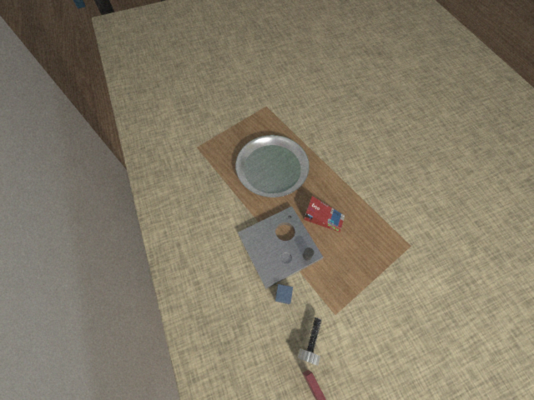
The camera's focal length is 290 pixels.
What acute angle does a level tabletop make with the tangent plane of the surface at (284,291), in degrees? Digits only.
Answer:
0
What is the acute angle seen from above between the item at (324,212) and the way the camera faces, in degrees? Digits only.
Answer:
69
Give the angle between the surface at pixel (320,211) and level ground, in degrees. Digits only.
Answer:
26
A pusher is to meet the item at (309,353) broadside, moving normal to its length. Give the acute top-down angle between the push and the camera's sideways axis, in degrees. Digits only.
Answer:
19
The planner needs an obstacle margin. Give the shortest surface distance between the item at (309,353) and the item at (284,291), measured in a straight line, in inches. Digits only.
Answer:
2
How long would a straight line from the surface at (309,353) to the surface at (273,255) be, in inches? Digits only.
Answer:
7
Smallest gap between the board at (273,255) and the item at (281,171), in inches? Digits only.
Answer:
1
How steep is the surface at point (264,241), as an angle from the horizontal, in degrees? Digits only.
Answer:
0
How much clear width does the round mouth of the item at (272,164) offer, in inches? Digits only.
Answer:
7
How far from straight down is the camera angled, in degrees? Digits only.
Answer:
26
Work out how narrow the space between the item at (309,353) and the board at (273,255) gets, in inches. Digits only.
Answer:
4
